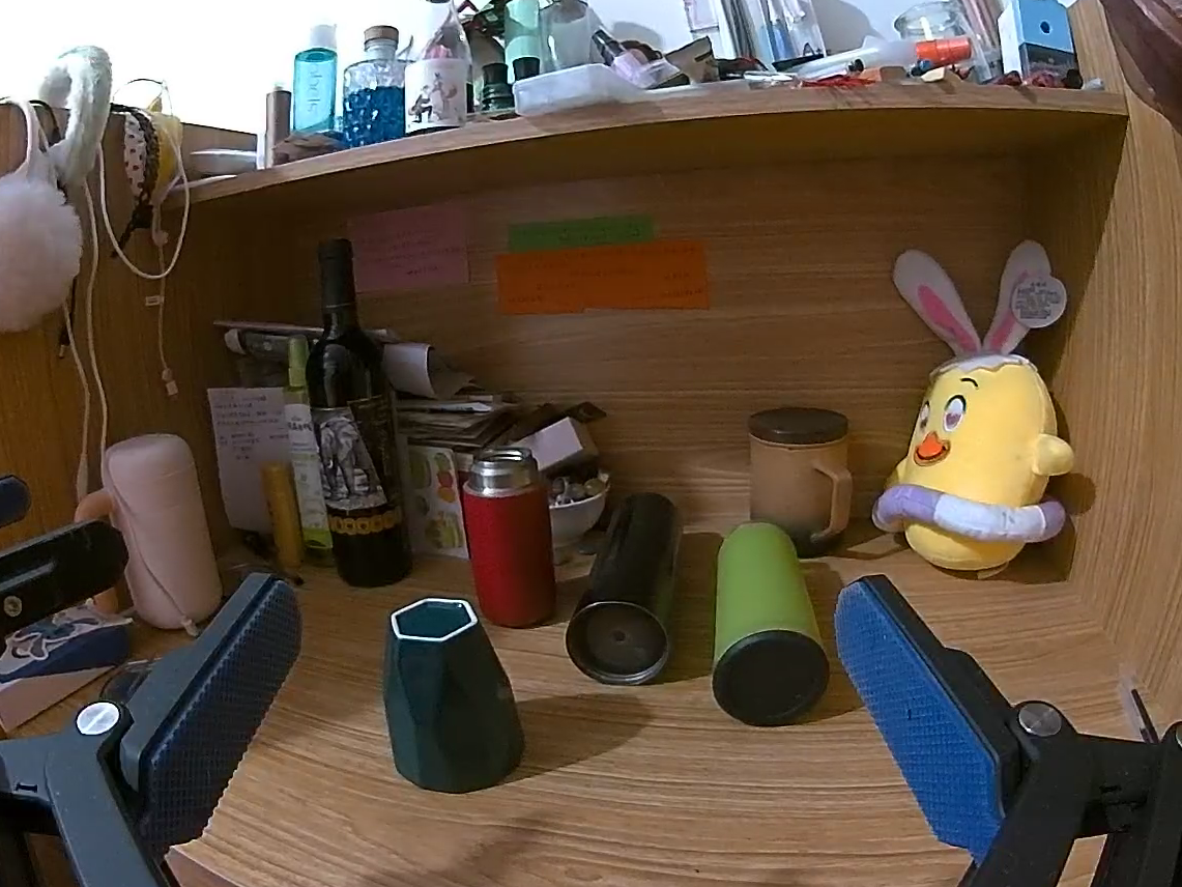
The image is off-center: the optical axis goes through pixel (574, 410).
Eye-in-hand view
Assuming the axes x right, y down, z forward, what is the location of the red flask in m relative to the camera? (-0.042, 0.064, 0.434)
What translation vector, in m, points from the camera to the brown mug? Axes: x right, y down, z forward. (0.190, 0.035, 0.501)
